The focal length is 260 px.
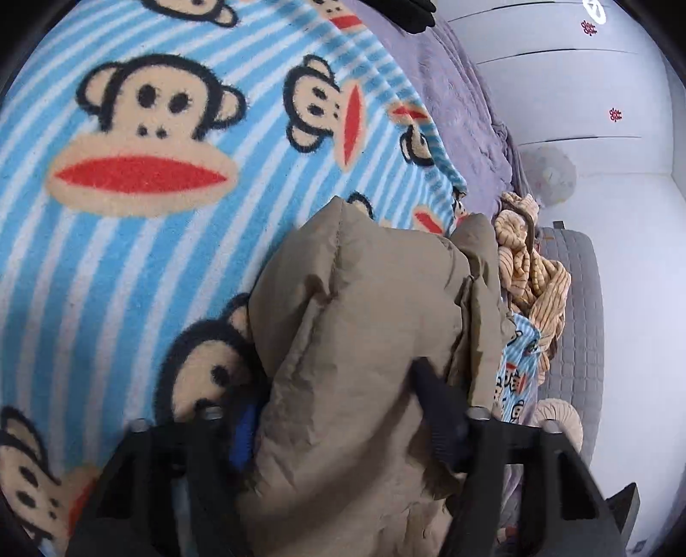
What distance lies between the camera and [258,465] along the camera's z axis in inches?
2.68

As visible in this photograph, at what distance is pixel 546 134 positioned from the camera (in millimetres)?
1324

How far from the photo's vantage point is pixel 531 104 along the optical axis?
1.188m

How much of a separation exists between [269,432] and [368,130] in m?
0.193

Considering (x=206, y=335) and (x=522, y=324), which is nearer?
(x=206, y=335)

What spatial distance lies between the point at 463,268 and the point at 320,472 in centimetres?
17.7

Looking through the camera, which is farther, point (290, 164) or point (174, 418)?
point (290, 164)

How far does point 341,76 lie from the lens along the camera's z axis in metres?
0.143

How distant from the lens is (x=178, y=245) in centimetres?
7.9

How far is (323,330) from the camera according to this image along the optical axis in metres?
0.085

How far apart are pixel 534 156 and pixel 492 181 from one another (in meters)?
1.367

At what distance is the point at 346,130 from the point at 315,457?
180 mm

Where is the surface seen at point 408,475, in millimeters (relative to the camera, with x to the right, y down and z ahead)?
(24, 69, 81)

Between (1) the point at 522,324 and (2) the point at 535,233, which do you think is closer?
(1) the point at 522,324

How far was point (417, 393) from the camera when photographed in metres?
0.095

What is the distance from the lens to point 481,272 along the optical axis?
0.235m

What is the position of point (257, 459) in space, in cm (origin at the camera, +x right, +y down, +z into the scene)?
(-2.8, 5.3, 6.9)
